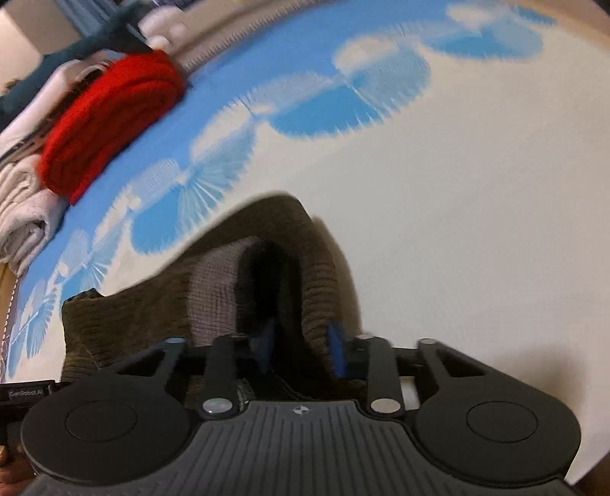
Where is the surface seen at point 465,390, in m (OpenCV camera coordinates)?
(0.040, 0.033, 0.059)

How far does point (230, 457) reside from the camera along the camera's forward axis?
0.042m

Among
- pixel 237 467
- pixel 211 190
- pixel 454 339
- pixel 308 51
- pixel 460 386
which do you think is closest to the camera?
pixel 237 467

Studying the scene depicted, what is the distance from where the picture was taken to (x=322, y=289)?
0.476ft

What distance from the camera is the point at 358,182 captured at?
259mm

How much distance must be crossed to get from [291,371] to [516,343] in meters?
0.131

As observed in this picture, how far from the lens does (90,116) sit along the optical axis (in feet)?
1.835

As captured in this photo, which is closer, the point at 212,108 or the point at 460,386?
the point at 460,386

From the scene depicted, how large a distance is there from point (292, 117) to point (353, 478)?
0.425 meters

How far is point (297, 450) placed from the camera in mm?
46

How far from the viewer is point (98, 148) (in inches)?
25.68

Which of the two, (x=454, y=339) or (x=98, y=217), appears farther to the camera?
(x=98, y=217)

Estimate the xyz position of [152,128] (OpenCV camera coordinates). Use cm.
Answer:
(-45.6, -38.8, 67.7)

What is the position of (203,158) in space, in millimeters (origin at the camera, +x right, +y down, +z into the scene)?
(-175, -171, 429)

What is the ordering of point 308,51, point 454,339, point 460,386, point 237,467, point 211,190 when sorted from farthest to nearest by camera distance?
point 308,51 → point 211,190 → point 454,339 → point 460,386 → point 237,467

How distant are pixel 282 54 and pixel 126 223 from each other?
53.5 cm

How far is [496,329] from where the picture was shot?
0.461 feet

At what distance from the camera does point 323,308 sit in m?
0.139

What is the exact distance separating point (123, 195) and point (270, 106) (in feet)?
1.239

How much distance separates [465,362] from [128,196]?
25.02 inches

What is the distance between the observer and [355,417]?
5.5cm

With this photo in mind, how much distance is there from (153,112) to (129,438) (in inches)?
34.72

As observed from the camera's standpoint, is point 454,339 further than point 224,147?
No
